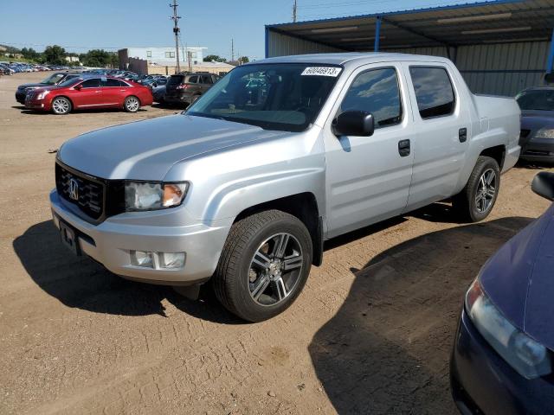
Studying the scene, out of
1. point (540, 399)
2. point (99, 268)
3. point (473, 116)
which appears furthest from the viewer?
point (473, 116)

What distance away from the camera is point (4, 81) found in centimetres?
4441

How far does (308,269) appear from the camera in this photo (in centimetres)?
331

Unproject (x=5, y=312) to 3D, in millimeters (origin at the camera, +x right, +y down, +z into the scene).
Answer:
(-1983, 768, 3252)

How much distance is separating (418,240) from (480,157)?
128 centimetres

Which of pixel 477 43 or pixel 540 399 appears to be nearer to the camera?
pixel 540 399

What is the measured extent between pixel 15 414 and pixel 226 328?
4.26ft

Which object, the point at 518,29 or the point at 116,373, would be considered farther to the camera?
the point at 518,29

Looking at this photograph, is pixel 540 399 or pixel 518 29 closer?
pixel 540 399

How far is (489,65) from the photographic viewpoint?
2366 centimetres

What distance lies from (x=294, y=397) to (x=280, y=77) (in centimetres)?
256

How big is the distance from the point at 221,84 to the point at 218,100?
0.35 m

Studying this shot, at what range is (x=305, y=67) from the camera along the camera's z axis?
376 centimetres

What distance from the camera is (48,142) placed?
10.6 metres

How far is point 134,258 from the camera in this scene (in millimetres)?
2664

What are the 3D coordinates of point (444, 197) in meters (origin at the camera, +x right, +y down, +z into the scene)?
(1.78, -0.11, 4.74)

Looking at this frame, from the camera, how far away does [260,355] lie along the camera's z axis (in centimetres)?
282

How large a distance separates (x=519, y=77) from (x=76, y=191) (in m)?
24.6

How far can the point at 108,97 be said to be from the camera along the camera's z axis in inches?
717

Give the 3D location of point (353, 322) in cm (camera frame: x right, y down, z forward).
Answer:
(55, 82, 319)

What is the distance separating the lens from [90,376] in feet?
8.57

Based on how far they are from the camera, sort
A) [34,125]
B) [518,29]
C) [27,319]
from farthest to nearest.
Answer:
[518,29] > [34,125] > [27,319]

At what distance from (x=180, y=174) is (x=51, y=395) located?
4.65 feet
